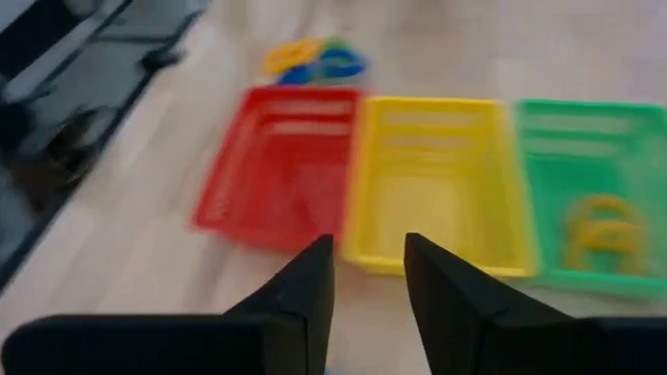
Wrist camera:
dist the spot at pixel (30, 134) to the spot at pixel (619, 247)?
A: 1.728 m
B: 0.930 m
C: 3.211 m
D: 0.501 m
D
is the spot at pixel (550, 111) more distant from the lens than the spot at pixel (30, 134)
A: No
B: Yes
A
Find the depth of the spot at pixel (559, 258).
A: 0.123 m
B: 0.246 m
B
Checking: how far is the spot at pixel (619, 247) from my camera right now?
A: 0.420 m
B: 0.238 m
B
From where this photo was taken, how far away is the spot at pixel (293, 253)?
A: 0.144 m
B: 0.274 m
C: 0.076 m
B
